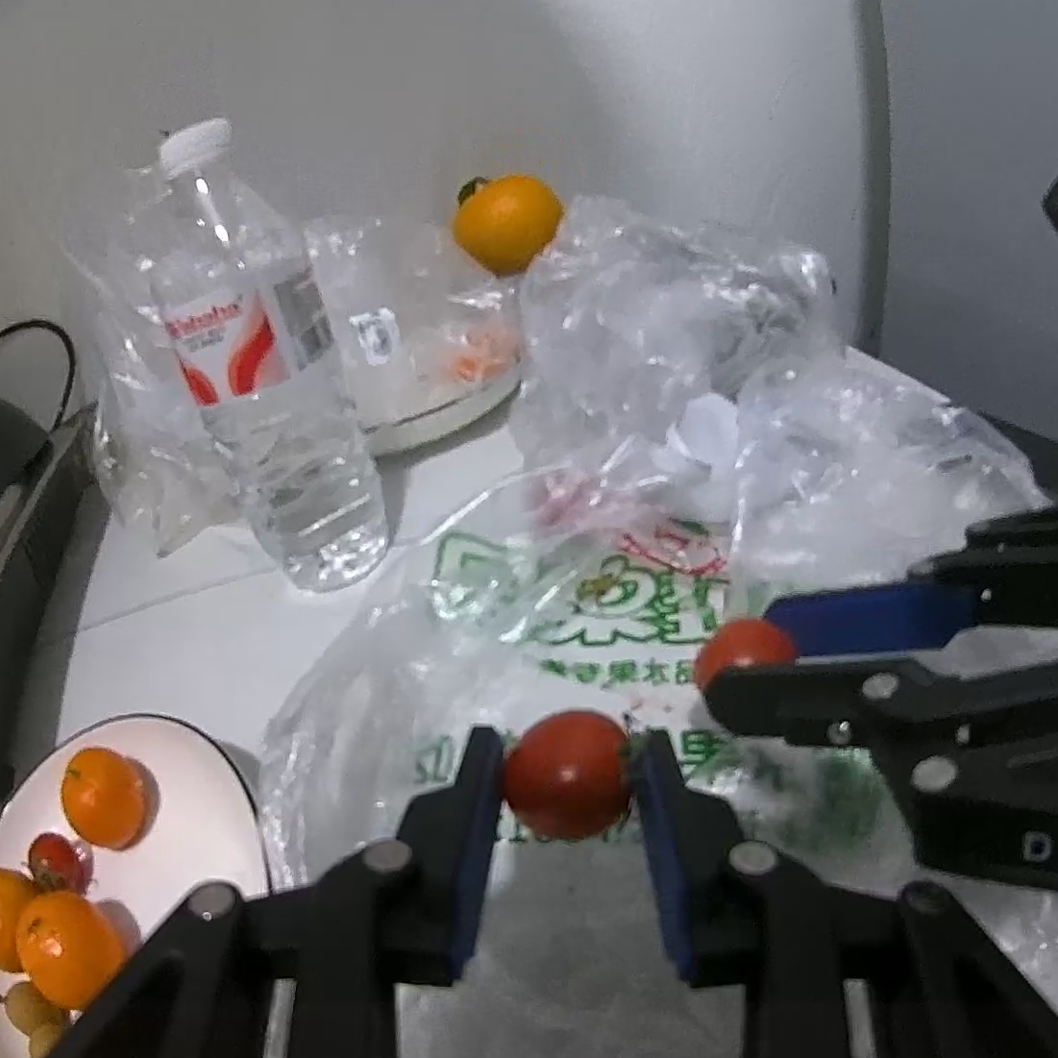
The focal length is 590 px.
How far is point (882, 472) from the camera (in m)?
0.224
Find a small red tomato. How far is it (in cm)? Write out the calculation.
Location: (564, 774)
Edge pixels: (566, 710), (566, 840)
Apparent size = 840 - 710 = 130 px
Physical size ~ 2.6 cm
Distance = focal length * physical size / apparent size = 590 * 2.6 / 130 = 11.8 cm
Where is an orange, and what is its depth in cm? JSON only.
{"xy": [505, 219], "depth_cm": 40.8}
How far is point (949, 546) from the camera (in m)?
0.205
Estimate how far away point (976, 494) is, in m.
0.199
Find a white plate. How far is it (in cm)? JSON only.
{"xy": [195, 776], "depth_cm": 18.2}
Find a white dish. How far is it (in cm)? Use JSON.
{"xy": [433, 417], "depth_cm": 32.9}
